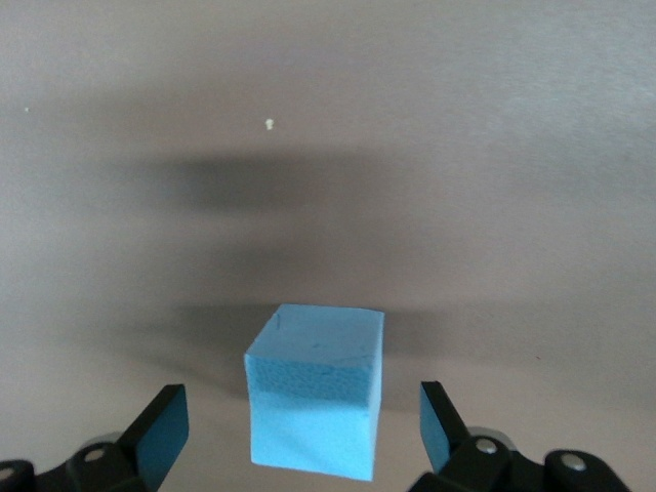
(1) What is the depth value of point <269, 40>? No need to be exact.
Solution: About 0.20 m.
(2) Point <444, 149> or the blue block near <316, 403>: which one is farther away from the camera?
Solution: Point <444, 149>.
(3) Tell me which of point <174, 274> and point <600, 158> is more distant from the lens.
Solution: Point <174, 274>.
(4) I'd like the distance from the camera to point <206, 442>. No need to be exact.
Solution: About 0.27 m.
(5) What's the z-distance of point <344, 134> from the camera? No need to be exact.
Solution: About 0.20 m.
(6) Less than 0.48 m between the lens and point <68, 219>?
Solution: Yes.
